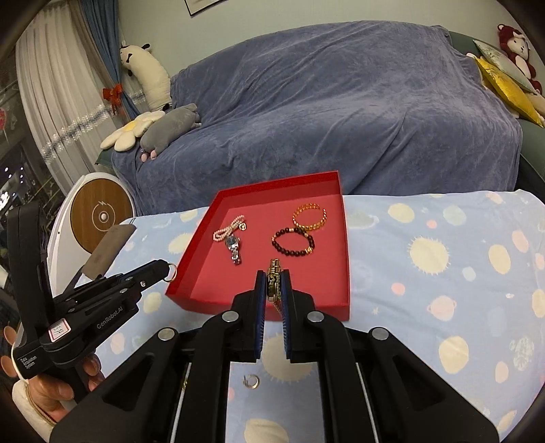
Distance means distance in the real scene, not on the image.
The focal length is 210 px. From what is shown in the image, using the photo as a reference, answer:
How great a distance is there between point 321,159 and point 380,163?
8.69 inches

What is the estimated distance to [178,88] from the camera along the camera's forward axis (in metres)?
1.263

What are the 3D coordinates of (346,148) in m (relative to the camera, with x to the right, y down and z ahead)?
(0.263, -0.261, 0.684)

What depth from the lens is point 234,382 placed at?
188 mm

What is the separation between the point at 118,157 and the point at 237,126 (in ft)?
2.623

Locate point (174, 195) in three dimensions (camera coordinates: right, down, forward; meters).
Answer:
(-0.526, -0.137, 1.033)

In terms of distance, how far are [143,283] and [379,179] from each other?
30.36 inches

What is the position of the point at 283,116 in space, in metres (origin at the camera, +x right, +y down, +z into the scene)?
(0.048, -0.453, 0.823)

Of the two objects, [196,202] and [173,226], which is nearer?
[173,226]

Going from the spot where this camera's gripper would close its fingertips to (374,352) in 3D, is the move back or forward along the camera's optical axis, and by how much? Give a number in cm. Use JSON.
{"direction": "back", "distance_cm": 7.7}

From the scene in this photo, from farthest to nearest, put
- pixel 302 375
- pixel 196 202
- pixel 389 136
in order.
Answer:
pixel 196 202 > pixel 389 136 > pixel 302 375

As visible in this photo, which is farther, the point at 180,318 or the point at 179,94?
the point at 179,94

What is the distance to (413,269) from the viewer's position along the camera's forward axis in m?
0.226

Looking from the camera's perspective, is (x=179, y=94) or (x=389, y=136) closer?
(x=389, y=136)

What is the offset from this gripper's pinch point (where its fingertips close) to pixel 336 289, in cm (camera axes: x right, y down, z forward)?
(7.8, 4.9, 11.4)

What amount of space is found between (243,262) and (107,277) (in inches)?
15.37

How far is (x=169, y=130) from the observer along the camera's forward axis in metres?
1.050

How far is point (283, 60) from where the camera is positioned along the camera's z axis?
0.901 m

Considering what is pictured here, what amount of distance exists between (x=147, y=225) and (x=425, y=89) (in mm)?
1262

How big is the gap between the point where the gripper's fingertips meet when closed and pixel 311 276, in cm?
15.5

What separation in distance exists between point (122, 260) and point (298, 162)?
0.670 m

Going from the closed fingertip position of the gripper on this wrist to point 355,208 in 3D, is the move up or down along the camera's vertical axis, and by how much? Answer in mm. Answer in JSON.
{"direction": "up", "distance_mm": 59}

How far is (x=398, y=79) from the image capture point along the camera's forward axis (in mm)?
730

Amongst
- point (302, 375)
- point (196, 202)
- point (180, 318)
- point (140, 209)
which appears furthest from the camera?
point (140, 209)

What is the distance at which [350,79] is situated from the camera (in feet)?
2.700

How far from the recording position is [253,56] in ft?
3.278

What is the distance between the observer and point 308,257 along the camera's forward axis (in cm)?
29.4
